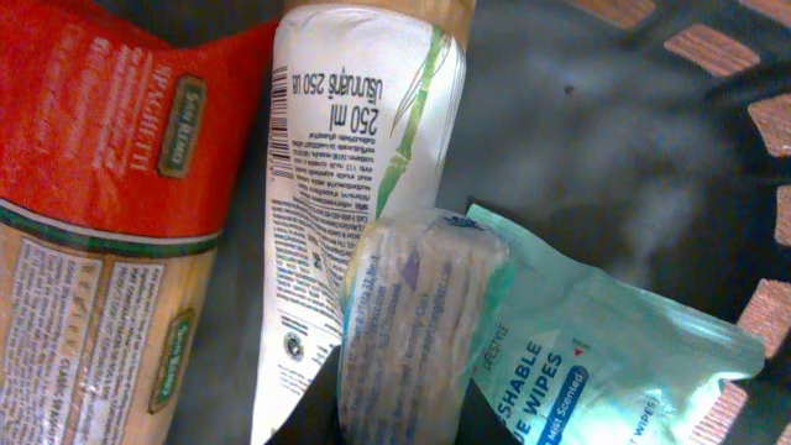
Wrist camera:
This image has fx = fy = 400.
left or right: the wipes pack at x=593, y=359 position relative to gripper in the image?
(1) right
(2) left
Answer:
1
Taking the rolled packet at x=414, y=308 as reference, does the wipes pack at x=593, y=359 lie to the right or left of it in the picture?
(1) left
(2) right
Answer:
2
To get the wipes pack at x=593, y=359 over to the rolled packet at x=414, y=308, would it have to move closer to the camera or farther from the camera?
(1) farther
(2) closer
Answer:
2
